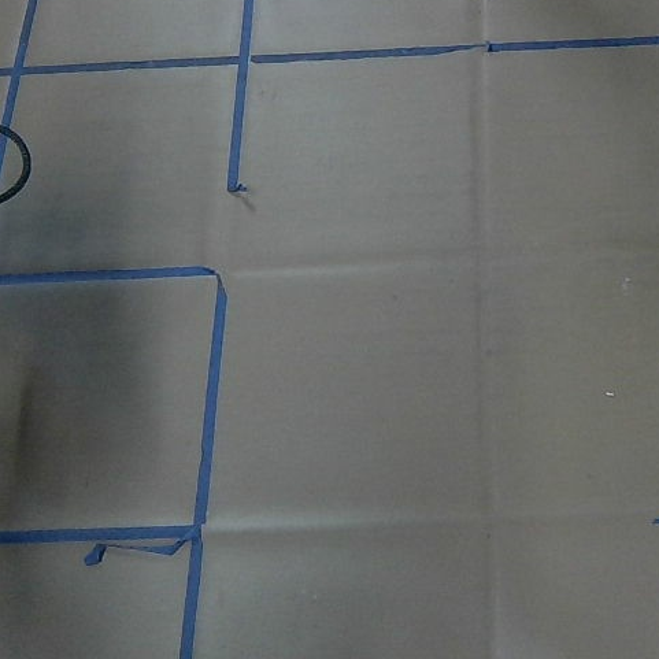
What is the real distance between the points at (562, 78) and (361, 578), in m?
0.512
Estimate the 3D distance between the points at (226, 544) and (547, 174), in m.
0.440
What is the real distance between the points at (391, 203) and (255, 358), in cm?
19.3
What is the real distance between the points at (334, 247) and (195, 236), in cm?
13.5
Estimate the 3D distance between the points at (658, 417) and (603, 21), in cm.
42.1
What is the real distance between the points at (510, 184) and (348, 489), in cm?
32.2
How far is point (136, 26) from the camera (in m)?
1.024
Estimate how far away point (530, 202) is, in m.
0.906
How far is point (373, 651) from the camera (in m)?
0.749
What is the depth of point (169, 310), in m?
0.883
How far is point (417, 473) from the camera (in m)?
0.804
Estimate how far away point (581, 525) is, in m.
0.779
